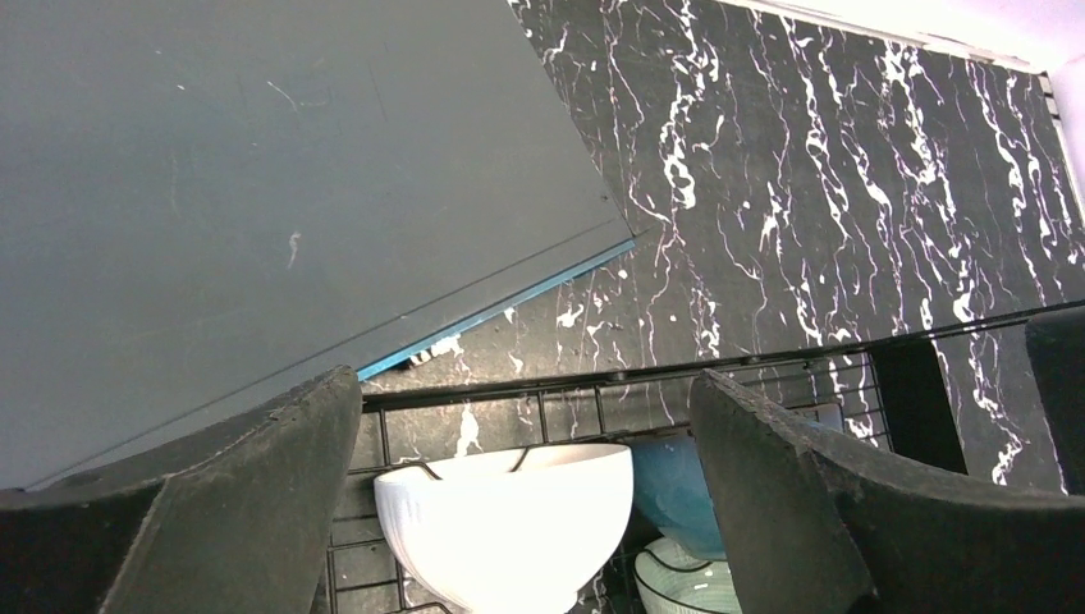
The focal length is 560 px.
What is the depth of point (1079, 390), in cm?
14.2
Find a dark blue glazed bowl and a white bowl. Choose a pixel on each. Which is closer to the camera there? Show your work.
Dark blue glazed bowl: pixel (672, 499), depth ~ 26.2 cm
White bowl: pixel (503, 537), depth ~ 21.5 cm
Depths: 21.5 < 26.2
Answer: white bowl
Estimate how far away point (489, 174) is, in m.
0.321
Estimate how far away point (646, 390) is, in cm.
37.7
